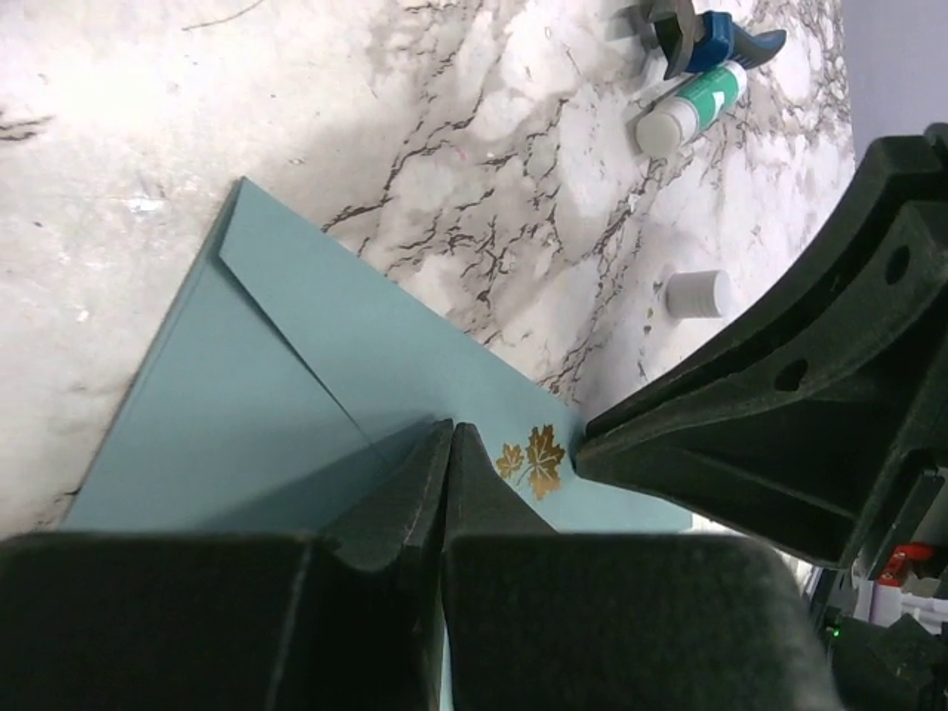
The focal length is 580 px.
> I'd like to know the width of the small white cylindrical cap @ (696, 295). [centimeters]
About 1.9 cm across.
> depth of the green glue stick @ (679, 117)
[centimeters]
It's 21.5 cm away.
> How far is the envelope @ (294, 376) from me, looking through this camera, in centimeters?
It's roughly 12.4 cm from the lens.
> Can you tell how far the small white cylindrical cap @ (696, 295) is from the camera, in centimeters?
The depth is 24.1 cm.
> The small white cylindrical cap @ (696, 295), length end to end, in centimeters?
Looks like 2.6 cm.
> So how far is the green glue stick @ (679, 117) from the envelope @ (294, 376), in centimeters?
approx 17.4 cm
